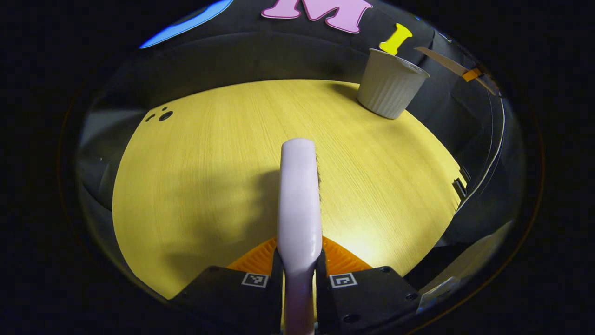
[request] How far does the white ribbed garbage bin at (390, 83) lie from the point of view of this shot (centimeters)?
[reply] 28.1 centimetres.
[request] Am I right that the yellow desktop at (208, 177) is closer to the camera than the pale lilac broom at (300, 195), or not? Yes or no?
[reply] No.
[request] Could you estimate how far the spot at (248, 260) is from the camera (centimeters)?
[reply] 8.5 centimetres.
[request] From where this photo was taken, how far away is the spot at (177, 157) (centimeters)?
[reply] 22.5 centimetres.
